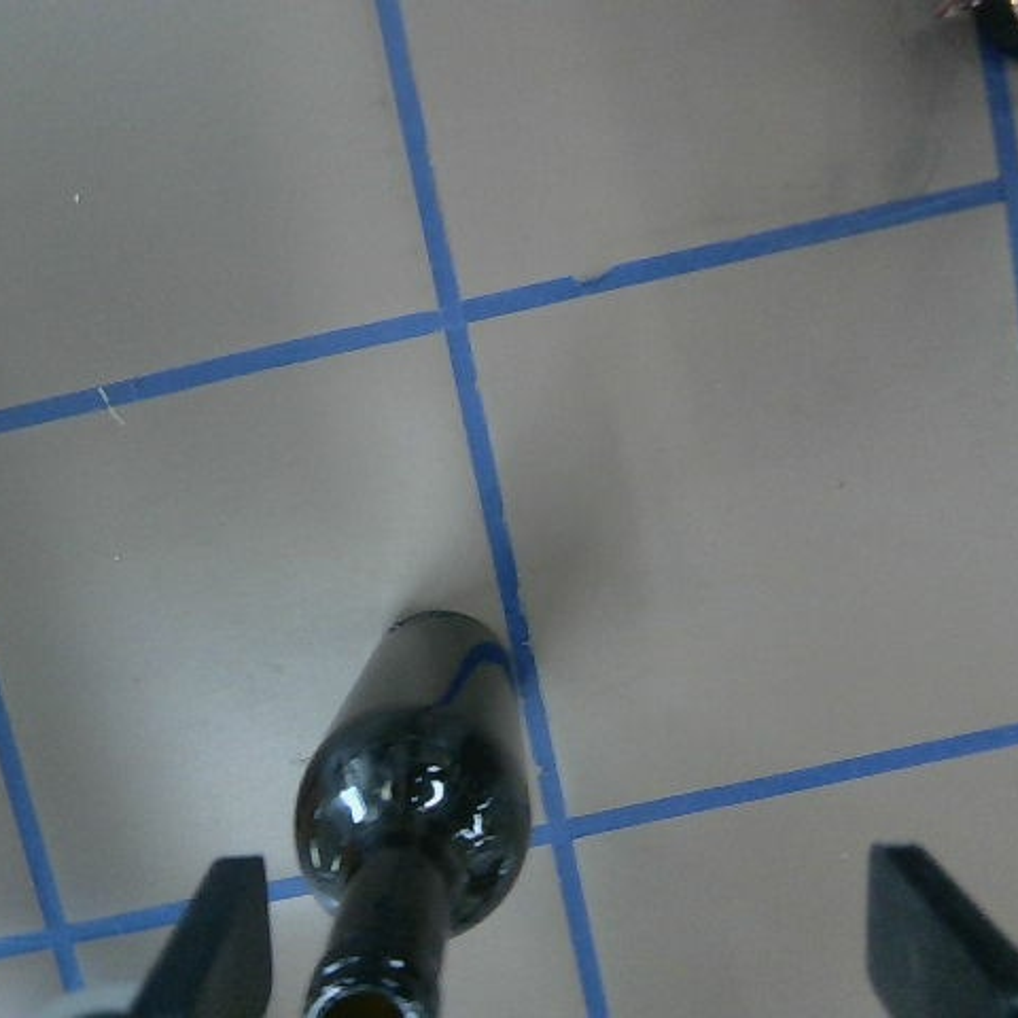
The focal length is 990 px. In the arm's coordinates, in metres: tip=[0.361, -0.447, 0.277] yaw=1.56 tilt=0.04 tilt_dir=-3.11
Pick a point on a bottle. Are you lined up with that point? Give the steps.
Bottle: at (414, 804)
Where the gripper would land: (518, 596)
Offset right in the image ≈ -0.034 m
Offset up in the image ≈ -0.032 m
Image right, in the arm's axes = (cos(yaw), sin(yaw)) = (cos(1.56), sin(1.56)) = (0.011, 1.000)
Image up, in the arm's axes = (-sin(yaw), cos(yaw)) = (-1.000, 0.011)
Move = offset right × image right + offset up × image up = -0.034 × (0.011, 1.000) + (-0.032) × (-1.000, 0.011) = (0.032, -0.034) m
Target = tip + move = (0.361, -0.447) + (0.032, -0.034) = (0.393, -0.481) m
Length of the move = √(0.032² + (-0.034)²) = 0.047 m
Lined up (within 0.02 m)? 0.047 ≥ 0.02, so no
